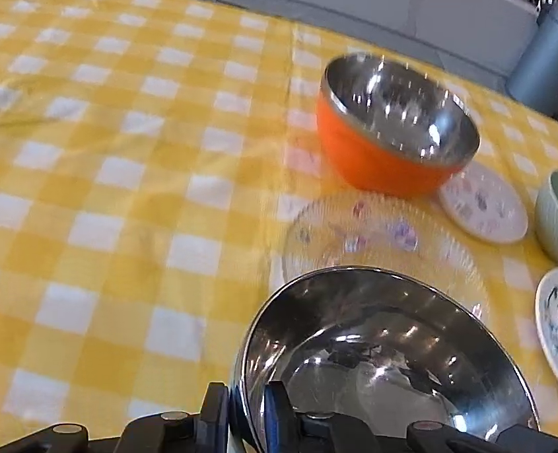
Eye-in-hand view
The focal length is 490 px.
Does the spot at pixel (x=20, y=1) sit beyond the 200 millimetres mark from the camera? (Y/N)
Y.
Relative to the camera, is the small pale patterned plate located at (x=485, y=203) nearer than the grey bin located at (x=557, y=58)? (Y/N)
Y.
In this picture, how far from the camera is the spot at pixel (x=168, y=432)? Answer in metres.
Approx. 0.095 metres.
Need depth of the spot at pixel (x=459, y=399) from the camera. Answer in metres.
Approx. 0.182 metres.
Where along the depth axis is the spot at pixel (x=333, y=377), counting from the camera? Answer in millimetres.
Approx. 177 millimetres.
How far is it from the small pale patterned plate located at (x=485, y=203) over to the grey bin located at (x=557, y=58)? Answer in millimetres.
Approx. 1388 millimetres.
